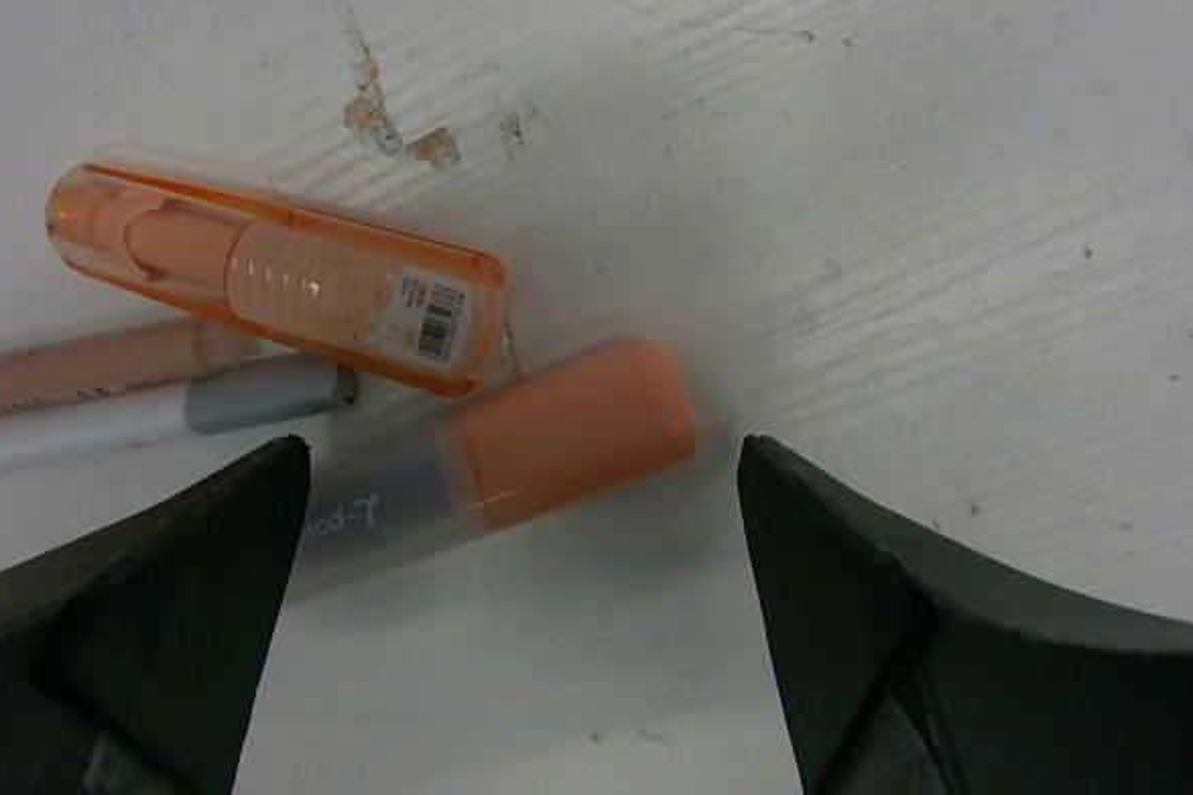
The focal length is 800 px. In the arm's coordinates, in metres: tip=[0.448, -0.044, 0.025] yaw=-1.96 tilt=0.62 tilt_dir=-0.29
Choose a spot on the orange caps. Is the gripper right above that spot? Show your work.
Orange caps: at (576, 432)
Where the gripper would land: (534, 443)
Offset right in the image: about 0.009 m
Offset up in the image: about 0.005 m
Image right, in the arm's axes = (cos(yaw), sin(yaw)) = (cos(-1.96), sin(-1.96)) = (-0.379, -0.925)
Image up, in the arm's axes = (-sin(yaw), cos(yaw)) = (0.925, -0.379)
Move = offset right * image right + offset up * image up = 0.009 * (-0.379, -0.925) + 0.005 * (0.925, -0.379) = (0.001, -0.010) m
Goal = tip + move = (0.448, -0.044) + (0.001, -0.010) = (0.449, -0.054) m
Distance to move = sqrt(0.001^2 + (-0.010)^2) = 0.010 m
Lined up (within 0.02 m)? 0.010 < 0.02, so yes
